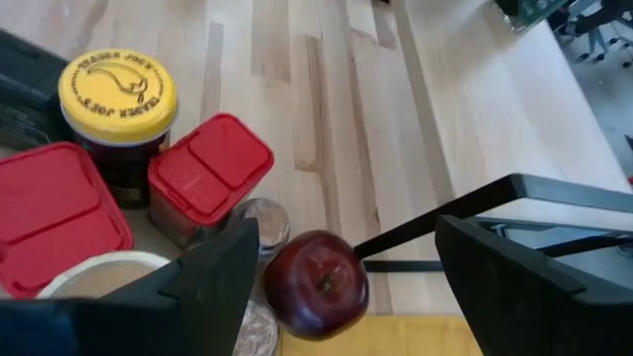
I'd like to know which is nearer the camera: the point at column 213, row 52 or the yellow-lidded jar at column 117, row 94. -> yellow-lidded jar at column 117, row 94
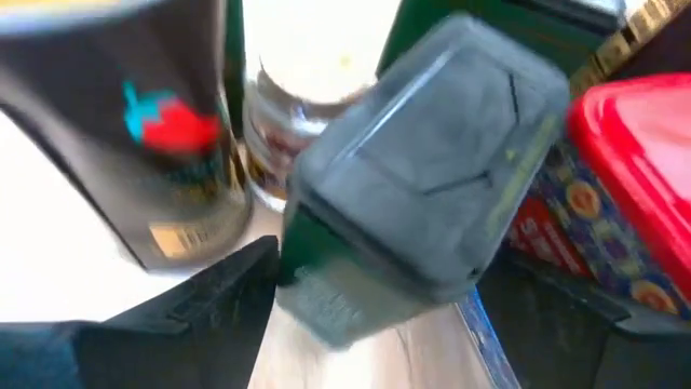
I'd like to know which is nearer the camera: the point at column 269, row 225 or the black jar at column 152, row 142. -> black jar at column 152, row 142
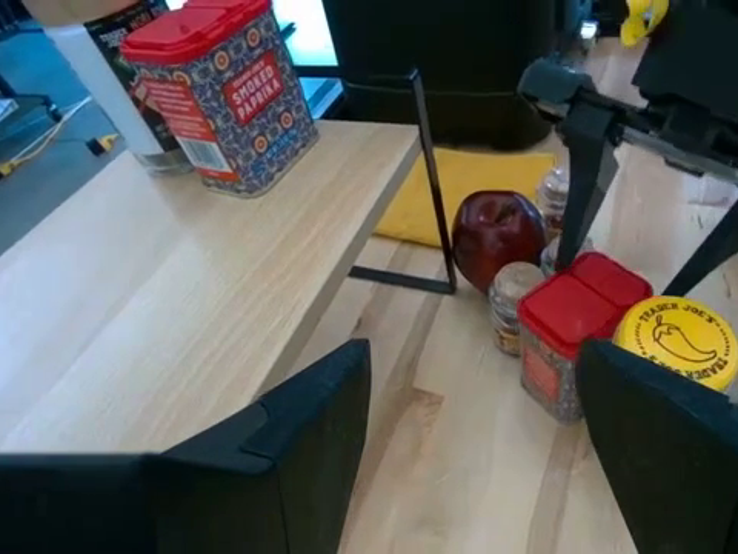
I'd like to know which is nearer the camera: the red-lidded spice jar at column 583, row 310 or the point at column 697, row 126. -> point at column 697, row 126
